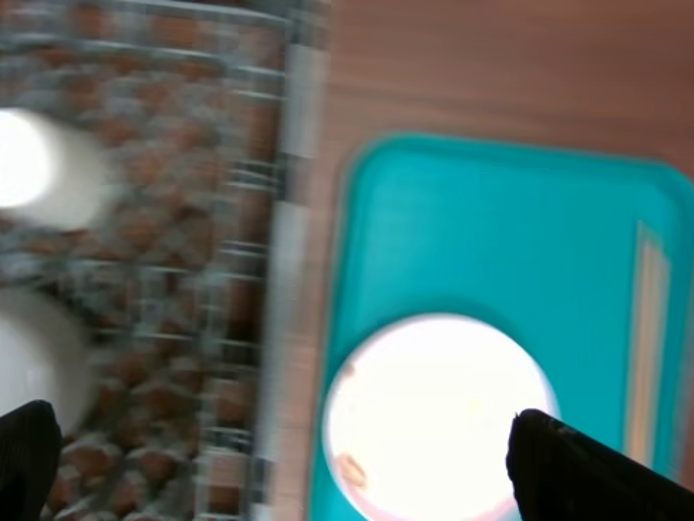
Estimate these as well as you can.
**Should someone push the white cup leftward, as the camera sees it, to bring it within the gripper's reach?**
no

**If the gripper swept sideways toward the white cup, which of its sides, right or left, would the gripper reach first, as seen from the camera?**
right

